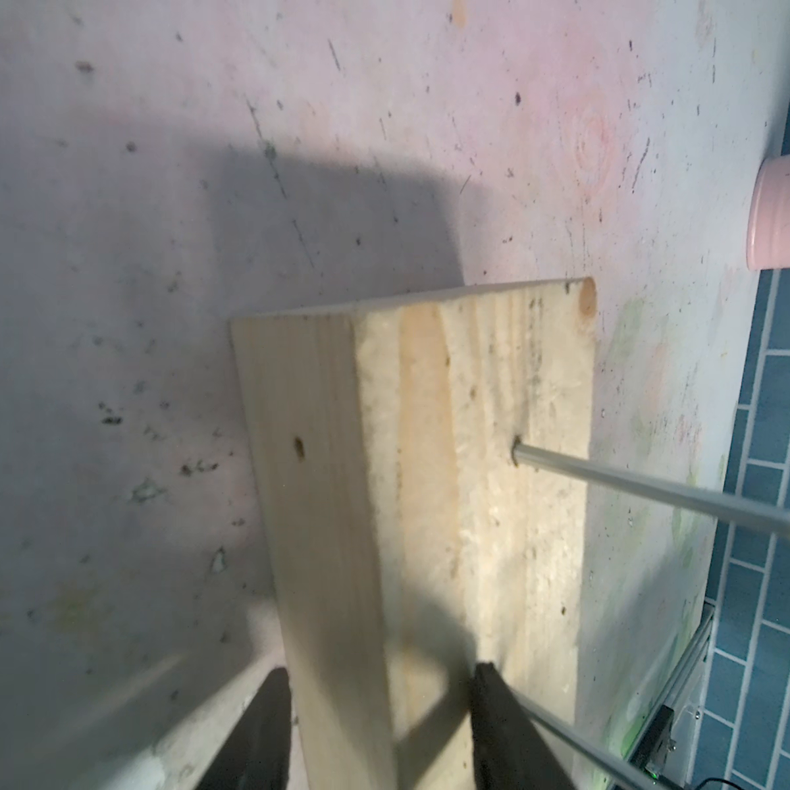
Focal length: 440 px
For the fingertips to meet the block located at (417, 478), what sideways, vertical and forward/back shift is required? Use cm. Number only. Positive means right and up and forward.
[0.6, 4.6, 0.0]
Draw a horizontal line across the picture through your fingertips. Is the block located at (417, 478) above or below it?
above
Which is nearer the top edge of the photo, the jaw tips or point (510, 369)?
point (510, 369)
